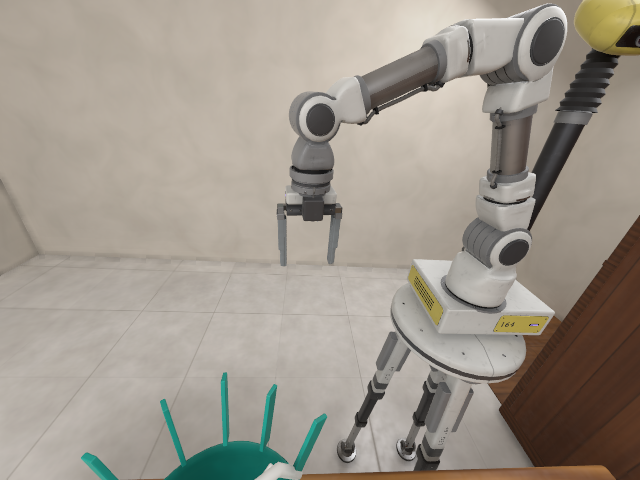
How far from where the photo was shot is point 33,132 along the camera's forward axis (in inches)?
79.16

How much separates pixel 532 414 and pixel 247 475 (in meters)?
1.496

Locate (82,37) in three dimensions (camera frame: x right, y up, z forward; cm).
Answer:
(-167.2, 142.6, 175.3)

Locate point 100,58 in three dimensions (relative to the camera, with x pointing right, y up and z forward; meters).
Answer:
(-1.598, 1.321, 1.813)

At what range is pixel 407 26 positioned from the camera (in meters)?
1.818

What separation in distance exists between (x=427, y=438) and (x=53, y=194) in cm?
327.5

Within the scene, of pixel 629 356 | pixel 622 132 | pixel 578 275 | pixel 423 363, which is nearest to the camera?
pixel 629 356

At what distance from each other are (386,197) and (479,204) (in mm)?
1941

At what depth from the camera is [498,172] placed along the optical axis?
46.8 centimetres

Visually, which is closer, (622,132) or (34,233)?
(622,132)

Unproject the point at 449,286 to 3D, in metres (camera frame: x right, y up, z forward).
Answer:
(0.324, -0.116, 0.623)

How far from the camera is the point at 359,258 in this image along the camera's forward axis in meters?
2.739

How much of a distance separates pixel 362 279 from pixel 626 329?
180.0cm

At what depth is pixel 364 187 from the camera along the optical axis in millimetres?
2366

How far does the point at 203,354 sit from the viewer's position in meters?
1.679

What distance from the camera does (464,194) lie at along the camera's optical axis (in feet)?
8.044

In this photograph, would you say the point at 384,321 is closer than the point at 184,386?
No

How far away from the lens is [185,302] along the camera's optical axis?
2091 millimetres

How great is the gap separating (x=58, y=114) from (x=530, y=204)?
3.021 metres

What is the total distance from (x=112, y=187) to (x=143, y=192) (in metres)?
0.260

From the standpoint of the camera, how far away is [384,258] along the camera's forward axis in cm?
275.6

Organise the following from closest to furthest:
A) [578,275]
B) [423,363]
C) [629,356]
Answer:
1. [629,356]
2. [423,363]
3. [578,275]

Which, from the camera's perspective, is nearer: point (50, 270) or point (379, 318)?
point (379, 318)
